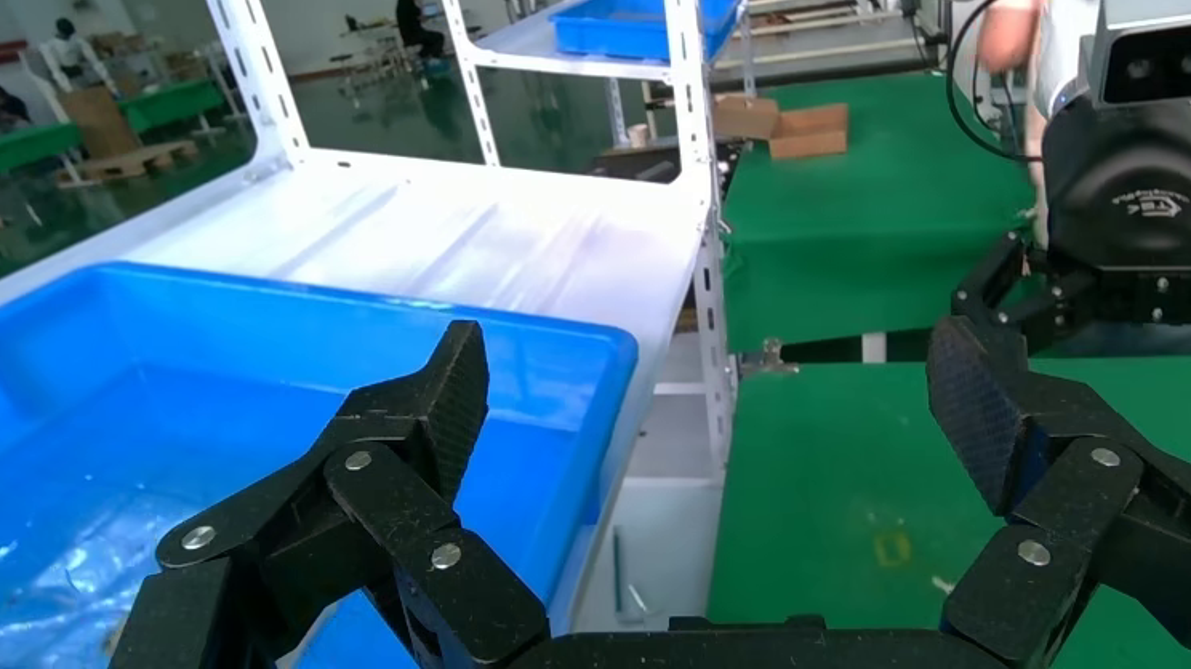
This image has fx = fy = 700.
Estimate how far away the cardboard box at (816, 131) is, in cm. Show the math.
Actual span ≈ 17.5 cm
Edge pixels: (772, 136), (846, 128)
Apparent span = √((846 − 772)² + (136 − 128)²) = 74 px
Depth = focal length × actual span / apparent span = 700 × 17.5 / 74 = 165.5 cm
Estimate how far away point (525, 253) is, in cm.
61.7
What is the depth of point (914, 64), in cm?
230.9
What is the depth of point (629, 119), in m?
3.932
